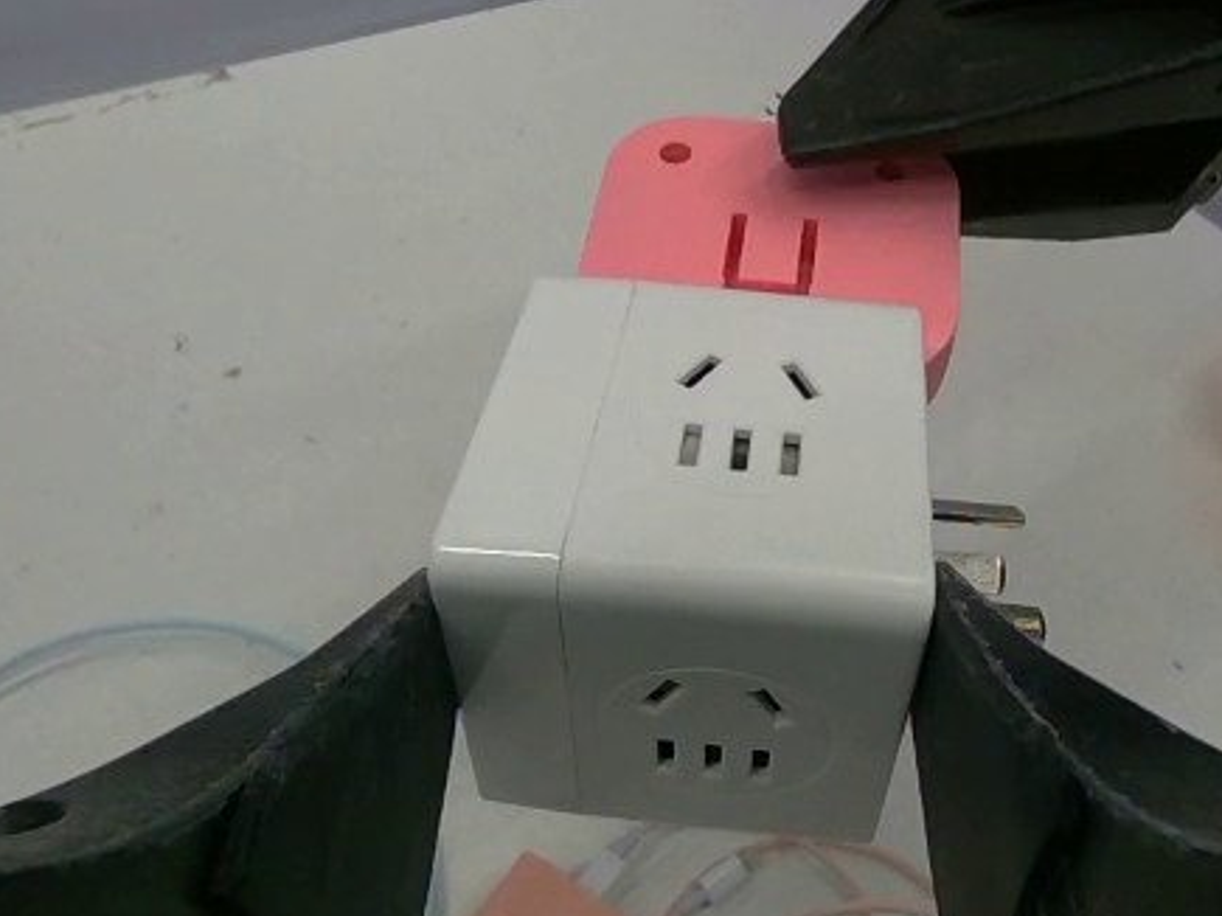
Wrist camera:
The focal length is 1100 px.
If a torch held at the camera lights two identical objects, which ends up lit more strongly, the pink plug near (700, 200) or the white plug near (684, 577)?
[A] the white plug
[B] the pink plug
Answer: [A]
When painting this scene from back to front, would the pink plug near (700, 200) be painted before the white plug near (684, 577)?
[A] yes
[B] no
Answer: [A]
